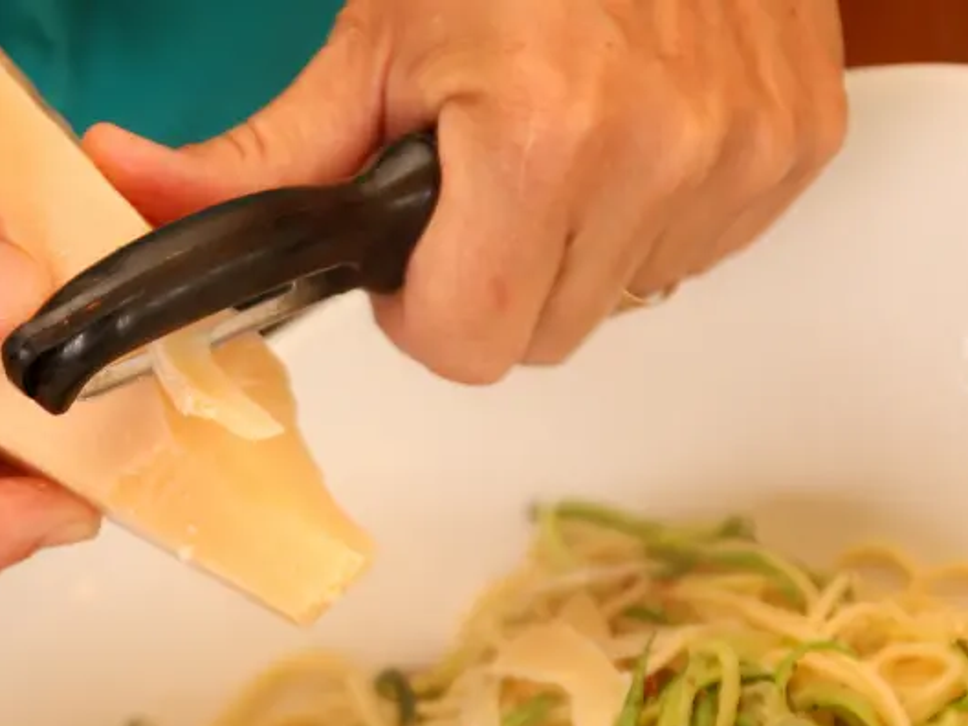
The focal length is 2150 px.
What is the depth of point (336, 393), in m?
0.620
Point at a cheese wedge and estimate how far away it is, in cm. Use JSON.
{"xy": [123, 426], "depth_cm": 46.5}
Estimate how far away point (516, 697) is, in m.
0.605
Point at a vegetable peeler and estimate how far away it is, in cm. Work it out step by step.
Pixel: (226, 272)
Edges: (6, 371), (439, 180)
Size in pixels = sqrt((439 - 6)**2 + (371 - 180)**2) = 473 px
Actual size ~ 9.2 cm
Depth = focal length * actual size / size in pixels = 2150 * 9.2 / 473 = 41.8 cm
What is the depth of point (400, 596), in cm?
63.4
